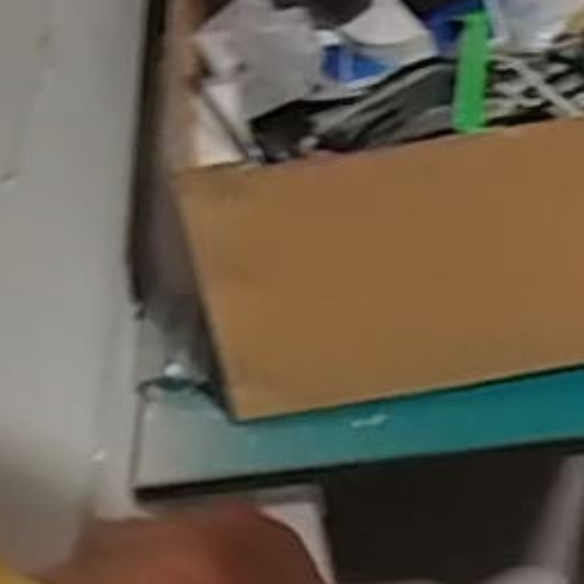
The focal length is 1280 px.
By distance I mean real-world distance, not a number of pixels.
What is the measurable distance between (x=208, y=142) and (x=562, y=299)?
23.6cm

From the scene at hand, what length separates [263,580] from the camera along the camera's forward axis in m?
0.403

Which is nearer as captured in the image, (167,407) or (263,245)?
(263,245)

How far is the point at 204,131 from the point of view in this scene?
79.7 cm

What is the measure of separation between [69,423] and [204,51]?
292 mm

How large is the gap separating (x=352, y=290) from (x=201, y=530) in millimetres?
372

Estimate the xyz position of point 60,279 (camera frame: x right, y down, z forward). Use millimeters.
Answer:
(-129, -8, 728)

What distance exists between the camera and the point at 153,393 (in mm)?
881

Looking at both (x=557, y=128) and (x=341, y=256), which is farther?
(x=341, y=256)

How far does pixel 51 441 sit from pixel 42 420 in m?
0.015

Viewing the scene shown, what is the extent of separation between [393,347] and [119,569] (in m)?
0.409

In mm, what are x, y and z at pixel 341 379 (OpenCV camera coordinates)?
(31, 55, 816)

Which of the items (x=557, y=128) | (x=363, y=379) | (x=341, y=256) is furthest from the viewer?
(x=363, y=379)

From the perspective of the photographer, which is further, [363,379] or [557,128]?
[363,379]

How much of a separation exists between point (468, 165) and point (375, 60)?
10.67 inches

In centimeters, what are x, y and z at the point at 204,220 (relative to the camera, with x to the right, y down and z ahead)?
(-5.0, -4.1, 73.7)

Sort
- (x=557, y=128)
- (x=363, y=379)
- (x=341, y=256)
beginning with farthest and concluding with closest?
(x=363, y=379), (x=341, y=256), (x=557, y=128)

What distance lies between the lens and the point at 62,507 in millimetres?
694

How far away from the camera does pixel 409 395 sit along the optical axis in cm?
84.0

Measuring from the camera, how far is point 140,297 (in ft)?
2.999

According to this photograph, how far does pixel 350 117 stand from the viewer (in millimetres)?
951

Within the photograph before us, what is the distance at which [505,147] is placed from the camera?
0.686 meters

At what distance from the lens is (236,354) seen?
0.806m
